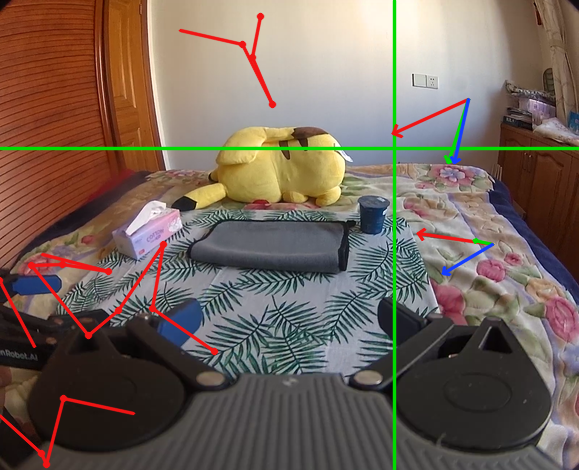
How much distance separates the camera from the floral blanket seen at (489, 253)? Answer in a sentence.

The range from the camera to the floral blanket seen at (489, 253) is 0.5 m.

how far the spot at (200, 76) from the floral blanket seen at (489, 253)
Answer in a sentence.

The real-world distance between the spot at (200, 76) and the floral blanket seen at (489, 253) is approximately 1.9 m.

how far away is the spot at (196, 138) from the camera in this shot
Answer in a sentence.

The z-distance from the camera to the spot at (196, 138) is 1.8 m.

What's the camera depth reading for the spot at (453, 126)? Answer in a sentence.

Along the camera's viewing axis, the spot at (453, 126) is 1.4 m out.

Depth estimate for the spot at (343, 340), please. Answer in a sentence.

The camera sees the spot at (343, 340) at a depth of 0.3 m.

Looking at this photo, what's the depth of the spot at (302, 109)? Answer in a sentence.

The camera sees the spot at (302, 109) at a depth of 1.6 m.

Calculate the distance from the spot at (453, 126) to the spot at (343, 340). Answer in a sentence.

Measured point to point, the spot at (453, 126) and the spot at (343, 340) are 1.7 m apart.

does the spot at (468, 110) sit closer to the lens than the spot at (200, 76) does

yes

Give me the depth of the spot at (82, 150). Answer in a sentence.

In this image, the depth of the spot at (82, 150) is roughly 0.7 m.

